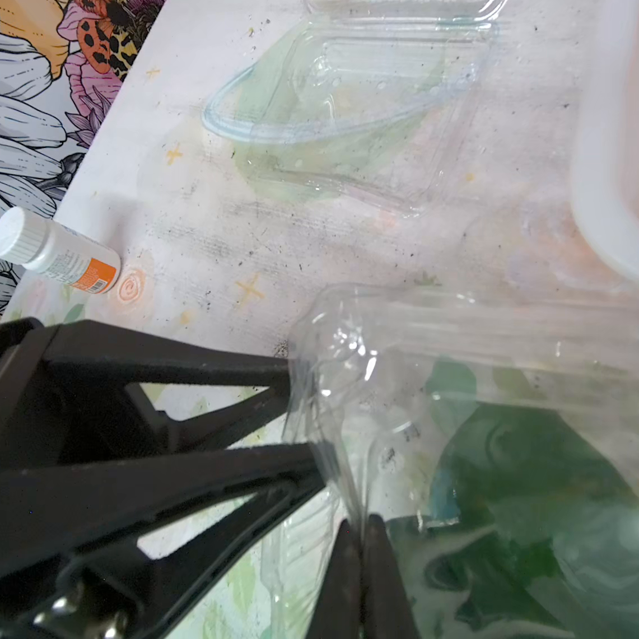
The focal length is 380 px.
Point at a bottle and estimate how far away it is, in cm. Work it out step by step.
Location: (33, 241)
Edge pixels: (46, 275), (66, 227)
Apparent size = sqrt((66 - 46)^2 + (275 - 227)^2) = 52 px
Actual size: about 4.0 cm
Depth = focal length * actual size / apparent size = 380 * 4.0 / 52 = 29.2 cm
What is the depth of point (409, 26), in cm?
29.9
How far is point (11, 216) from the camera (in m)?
0.290
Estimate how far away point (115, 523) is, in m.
0.086
